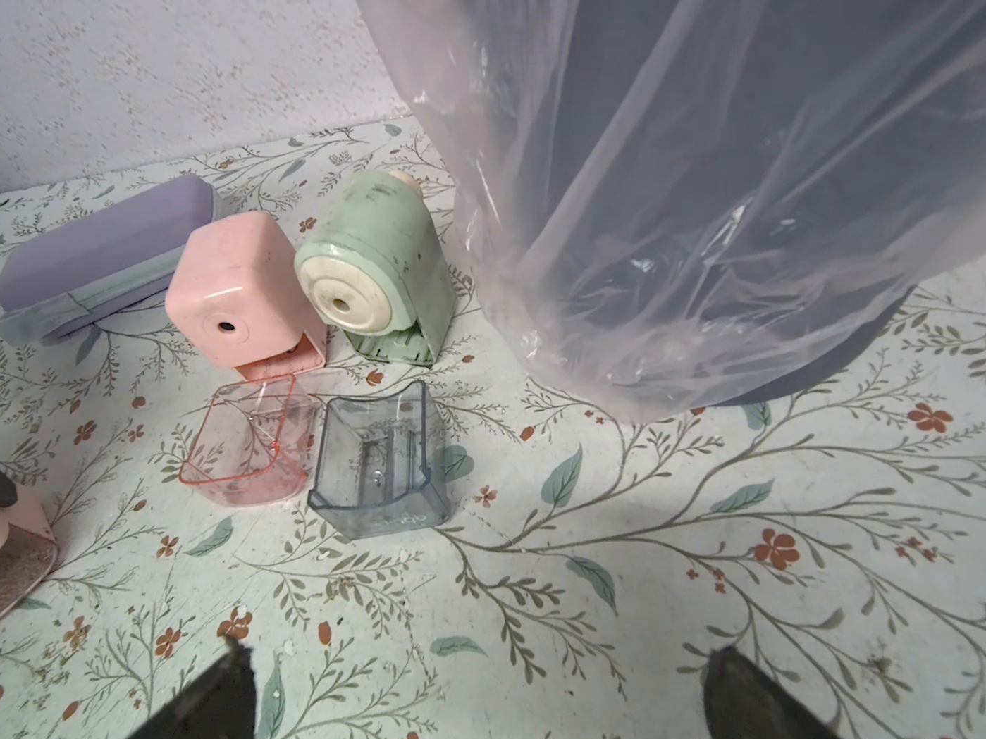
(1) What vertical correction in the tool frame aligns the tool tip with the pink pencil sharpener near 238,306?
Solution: It's 25 millimetres up.
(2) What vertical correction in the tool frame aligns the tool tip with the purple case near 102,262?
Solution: It's 24 millimetres up.
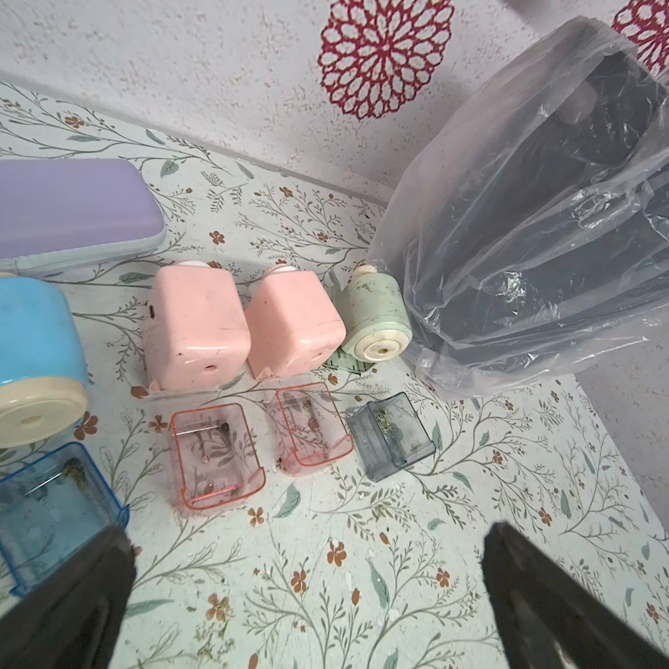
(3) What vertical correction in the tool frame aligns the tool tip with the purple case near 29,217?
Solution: It's 40 millimetres up.
